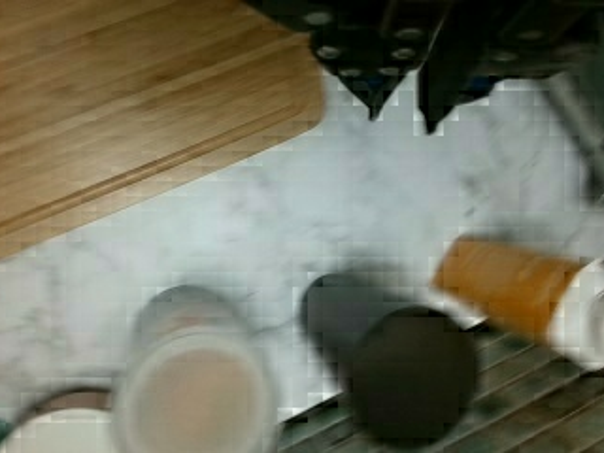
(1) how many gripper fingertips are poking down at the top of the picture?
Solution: there are two gripper fingertips.
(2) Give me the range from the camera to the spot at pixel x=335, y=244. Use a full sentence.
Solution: Judging by eye, the spot at pixel x=335, y=244 is 51.2 centimetres from the camera.
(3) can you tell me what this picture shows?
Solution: it's a blurry view from above of a marbled white surface with a wooden board and several round containers on it, with a dark gripper at the top edge.
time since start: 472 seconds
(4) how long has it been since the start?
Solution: it's been 472 seconds since the start.
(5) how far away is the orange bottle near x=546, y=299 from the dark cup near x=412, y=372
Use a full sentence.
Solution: The direct distance between the dark cup near x=412, y=372 and the orange bottle near x=546, y=299 works out to 10.9 centimetres.
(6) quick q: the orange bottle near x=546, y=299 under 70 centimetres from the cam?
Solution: Yes
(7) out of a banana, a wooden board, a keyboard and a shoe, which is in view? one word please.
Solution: board
